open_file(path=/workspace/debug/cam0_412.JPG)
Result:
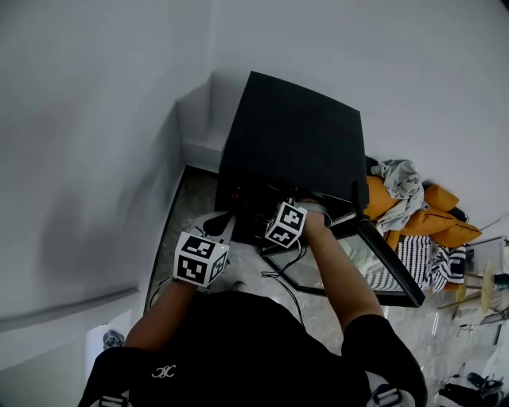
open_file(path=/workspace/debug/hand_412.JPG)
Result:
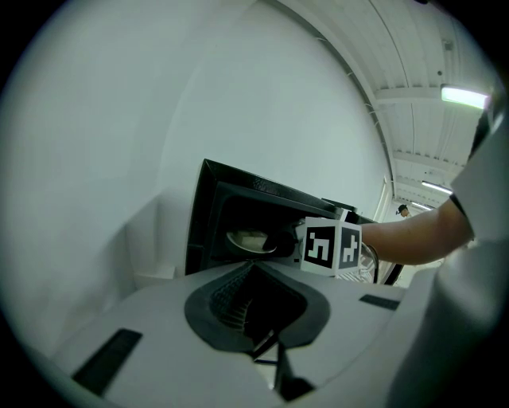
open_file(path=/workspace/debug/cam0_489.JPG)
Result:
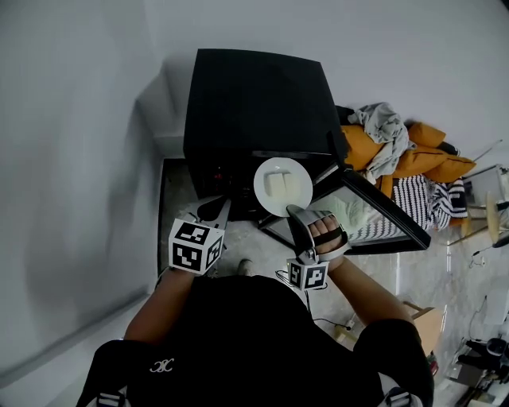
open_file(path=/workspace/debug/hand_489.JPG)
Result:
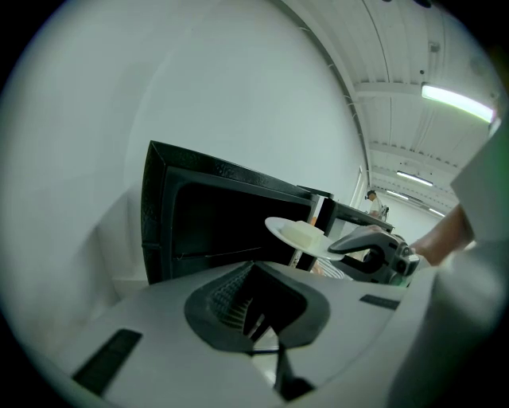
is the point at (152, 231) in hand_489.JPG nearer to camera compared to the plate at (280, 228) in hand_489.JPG Yes
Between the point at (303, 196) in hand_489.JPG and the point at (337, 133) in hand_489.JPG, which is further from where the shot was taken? The point at (337, 133) in hand_489.JPG
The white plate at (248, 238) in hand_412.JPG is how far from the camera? 0.304 m
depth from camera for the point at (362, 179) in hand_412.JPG 1.347 m
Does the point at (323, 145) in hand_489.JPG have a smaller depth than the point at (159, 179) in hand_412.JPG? No
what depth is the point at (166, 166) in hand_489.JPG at 0.096 m
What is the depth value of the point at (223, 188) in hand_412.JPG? 0.138 m
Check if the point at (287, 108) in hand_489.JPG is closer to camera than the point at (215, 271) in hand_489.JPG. No
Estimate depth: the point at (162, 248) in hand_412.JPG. 0.544 m
